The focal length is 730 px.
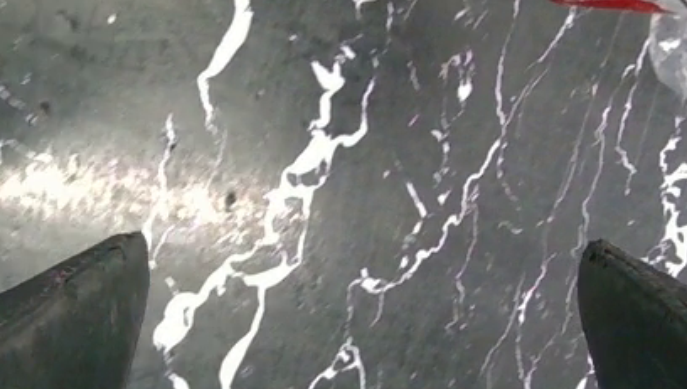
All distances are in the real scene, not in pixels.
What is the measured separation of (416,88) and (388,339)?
0.332 ft

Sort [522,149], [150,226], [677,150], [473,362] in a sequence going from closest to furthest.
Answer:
[150,226] < [522,149] < [473,362] < [677,150]

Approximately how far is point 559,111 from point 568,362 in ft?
0.429

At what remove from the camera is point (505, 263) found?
12.21 inches

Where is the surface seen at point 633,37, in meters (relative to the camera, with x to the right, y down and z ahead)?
(0.124, -0.067, 0.304)

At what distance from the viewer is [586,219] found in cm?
32.6

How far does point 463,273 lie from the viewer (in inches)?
11.83

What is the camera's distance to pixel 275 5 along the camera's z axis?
22.5 cm

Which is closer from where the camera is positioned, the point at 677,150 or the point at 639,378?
the point at 639,378

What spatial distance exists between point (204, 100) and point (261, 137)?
2.3 centimetres

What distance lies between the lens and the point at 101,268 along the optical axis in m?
0.129

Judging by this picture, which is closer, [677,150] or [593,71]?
[593,71]

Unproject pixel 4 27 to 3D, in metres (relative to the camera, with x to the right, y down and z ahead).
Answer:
(-0.089, -0.044, 0.193)

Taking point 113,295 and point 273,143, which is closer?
point 113,295

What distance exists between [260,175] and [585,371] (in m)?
0.213

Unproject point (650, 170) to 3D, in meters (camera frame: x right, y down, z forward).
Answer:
(0.145, -0.011, 0.336)

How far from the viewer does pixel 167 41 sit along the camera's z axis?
0.214 meters

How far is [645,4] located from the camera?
205 mm

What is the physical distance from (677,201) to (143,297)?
288 mm

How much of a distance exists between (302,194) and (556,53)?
0.389 ft

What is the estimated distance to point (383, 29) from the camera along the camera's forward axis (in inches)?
9.67

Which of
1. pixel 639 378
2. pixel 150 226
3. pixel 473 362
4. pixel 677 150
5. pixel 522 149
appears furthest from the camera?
pixel 677 150

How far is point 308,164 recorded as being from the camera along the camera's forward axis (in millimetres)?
249
